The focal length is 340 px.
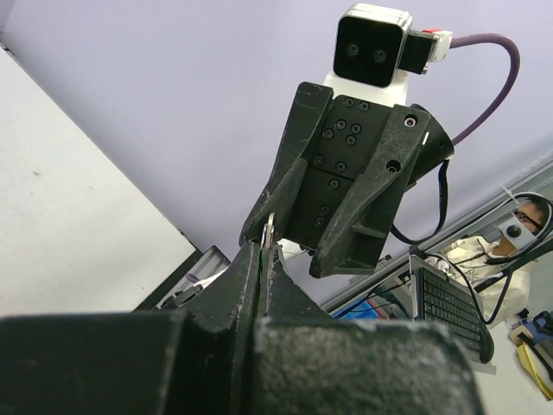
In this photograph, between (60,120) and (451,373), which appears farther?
(60,120)

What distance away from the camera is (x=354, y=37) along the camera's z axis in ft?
0.687

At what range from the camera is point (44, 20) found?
763 mm

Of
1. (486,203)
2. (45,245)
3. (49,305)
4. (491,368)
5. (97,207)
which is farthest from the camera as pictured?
(491,368)

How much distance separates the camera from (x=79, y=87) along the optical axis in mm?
801

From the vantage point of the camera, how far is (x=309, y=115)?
205mm

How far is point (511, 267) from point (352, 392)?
588 millimetres

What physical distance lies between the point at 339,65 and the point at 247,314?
0.648ft

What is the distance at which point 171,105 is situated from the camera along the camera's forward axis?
0.761 meters

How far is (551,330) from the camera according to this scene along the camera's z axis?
2.281 meters

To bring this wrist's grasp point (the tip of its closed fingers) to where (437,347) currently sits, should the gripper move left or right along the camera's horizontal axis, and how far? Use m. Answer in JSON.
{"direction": "right", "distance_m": 0.020}

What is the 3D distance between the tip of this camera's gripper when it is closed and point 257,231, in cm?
2.0

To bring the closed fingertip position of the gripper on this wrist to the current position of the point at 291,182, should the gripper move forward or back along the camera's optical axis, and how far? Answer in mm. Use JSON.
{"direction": "forward", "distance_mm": 38}

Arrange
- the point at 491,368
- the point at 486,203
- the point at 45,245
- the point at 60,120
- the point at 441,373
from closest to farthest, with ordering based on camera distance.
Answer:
the point at 441,373
the point at 45,245
the point at 486,203
the point at 60,120
the point at 491,368

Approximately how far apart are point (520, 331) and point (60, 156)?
2941mm

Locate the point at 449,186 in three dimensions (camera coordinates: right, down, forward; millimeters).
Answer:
(344, -49, 664)

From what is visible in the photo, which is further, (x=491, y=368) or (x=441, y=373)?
(x=491, y=368)

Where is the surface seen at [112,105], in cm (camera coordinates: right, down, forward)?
(-38.3, -24.9, 79.7)

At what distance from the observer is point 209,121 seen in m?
0.754

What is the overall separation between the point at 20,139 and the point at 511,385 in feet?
9.193

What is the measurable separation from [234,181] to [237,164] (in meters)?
0.040

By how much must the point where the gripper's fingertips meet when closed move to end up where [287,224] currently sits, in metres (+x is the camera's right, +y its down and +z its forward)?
(0.013, -0.009, 0.068)

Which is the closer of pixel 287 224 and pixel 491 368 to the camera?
pixel 287 224

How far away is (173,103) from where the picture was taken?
0.759 meters

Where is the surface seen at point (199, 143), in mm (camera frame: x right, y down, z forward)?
(-173, -156, 778)

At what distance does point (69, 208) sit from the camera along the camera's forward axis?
64.7 cm

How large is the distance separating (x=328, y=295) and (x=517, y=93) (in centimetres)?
55.7
